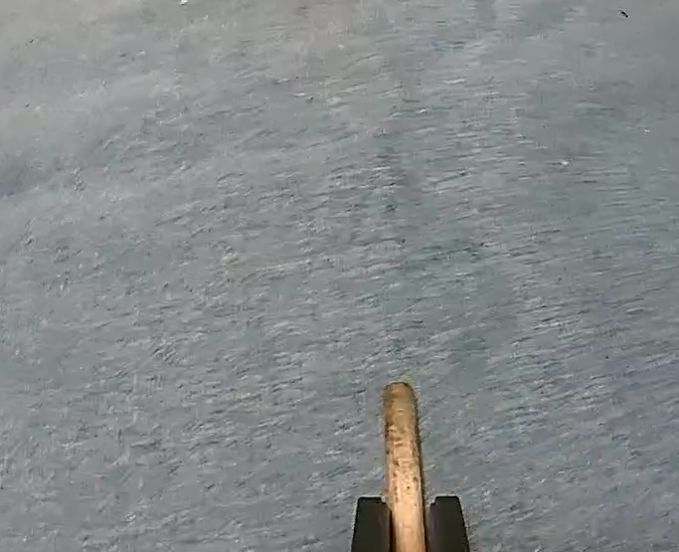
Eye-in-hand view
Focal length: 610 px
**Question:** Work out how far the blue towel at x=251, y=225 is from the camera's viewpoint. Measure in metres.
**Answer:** Depth: 0.164 metres.

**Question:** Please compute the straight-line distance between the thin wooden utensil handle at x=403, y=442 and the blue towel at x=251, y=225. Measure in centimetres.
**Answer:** About 7.3 centimetres apart.

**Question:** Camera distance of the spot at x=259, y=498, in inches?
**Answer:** Around 5.0 inches.

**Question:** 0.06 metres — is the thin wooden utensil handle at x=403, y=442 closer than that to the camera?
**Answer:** no

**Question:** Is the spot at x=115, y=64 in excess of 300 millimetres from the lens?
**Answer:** no

